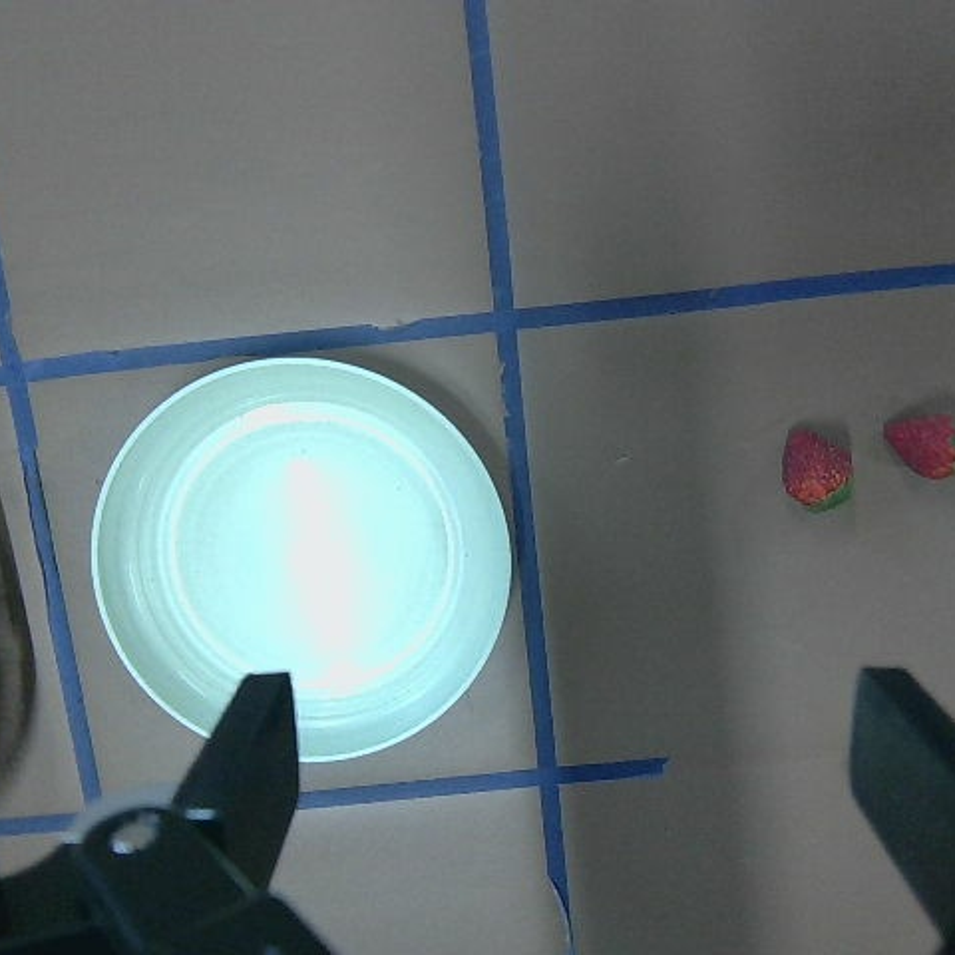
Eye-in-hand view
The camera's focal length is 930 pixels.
### How far in the gripper's pointing direction does the small red green-capped strawberry at <814, 462> lie beyond the fingertips? I need it in centimetres. Digits only.
28.1

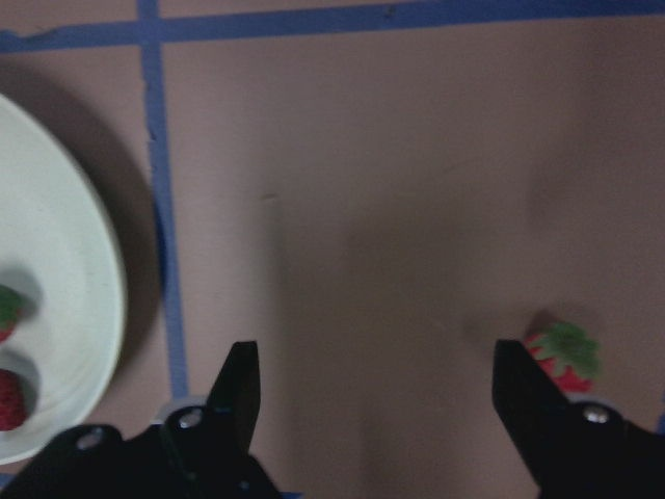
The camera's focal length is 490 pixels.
### How far in the gripper's pointing direction does the small red green-capped strawberry at <562, 348> lie beyond the fingertips? I need it in centimetres. Digits only.
4.2

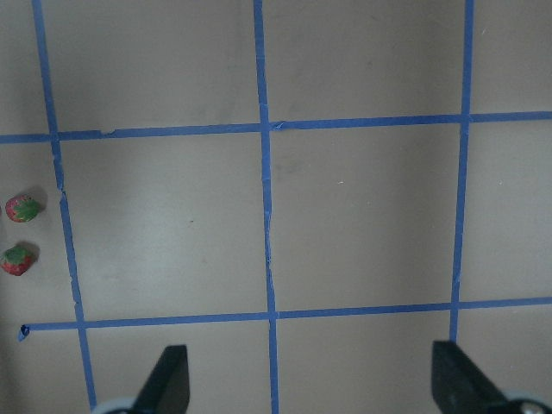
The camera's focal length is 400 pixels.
### How far in the gripper's pointing direction does the small red green-capped strawberry at <15, 260> lie beyond the fingertips? I need it in centimetres. Digits only.
30.5

